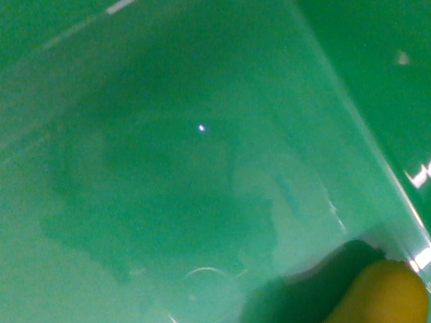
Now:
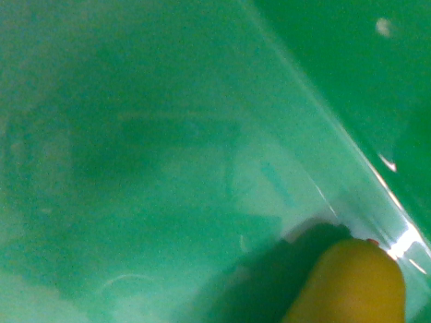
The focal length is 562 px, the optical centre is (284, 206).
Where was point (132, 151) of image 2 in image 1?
[216, 168]
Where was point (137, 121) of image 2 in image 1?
[224, 144]
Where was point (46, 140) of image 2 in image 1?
[151, 153]
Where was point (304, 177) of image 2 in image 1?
[351, 203]
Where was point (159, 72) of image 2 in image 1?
[245, 106]
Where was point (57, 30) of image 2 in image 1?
[171, 66]
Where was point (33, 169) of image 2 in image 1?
[138, 175]
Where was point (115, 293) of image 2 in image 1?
[189, 283]
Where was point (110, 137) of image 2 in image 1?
[201, 156]
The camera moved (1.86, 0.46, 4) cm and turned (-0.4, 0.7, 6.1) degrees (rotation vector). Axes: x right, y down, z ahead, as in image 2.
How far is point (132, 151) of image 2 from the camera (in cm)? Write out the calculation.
Match in image 1: (216, 168)
Lens distortion: small
Corrected for the turn = (216, 168) rotated by (0.4, -0.7, -6.1) degrees = (205, 172)
Shift in x = 205 - 132 = 73 px
Pixels from centre = 205 - 284 = -79 px
Depth = (focal length * move right - pixels from centre * move ahead) / shift = (562 * 1.86 - (-79) * 4) / 73 = (1045.32 - (-316)) / 73 = 1361.32 / 73 = 18.6 cm
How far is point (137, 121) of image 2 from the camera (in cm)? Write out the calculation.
Match in image 1: (224, 144)
Lens distortion: small
Corrected for the turn = (224, 144) rotated by (0.4, -0.7, -6.1) degrees = (211, 147)
Shift in x = 211 - 137 = 74 px
Pixels from centre = 211 - 284 = -73 px
Depth = (focal length * move right - pixels from centre * move ahead) / shift = (562 * 1.86 - (-73) * 4) / 74 = (1045.32 - (-292)) / 74 = 1337.32 / 74 = 18.1 cm
